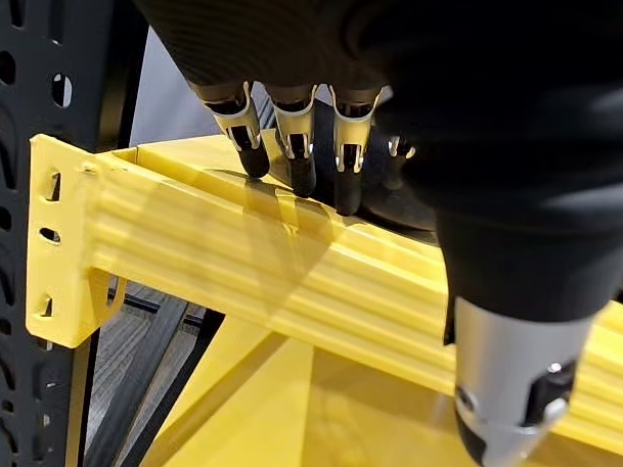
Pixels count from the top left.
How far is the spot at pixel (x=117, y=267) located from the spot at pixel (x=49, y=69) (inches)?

Roughly 3.1in.

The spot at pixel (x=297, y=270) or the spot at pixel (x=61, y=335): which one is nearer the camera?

The spot at pixel (x=297, y=270).

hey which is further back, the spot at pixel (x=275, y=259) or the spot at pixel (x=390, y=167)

The spot at pixel (x=390, y=167).

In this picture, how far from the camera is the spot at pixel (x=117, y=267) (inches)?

Roughly 5.2in.

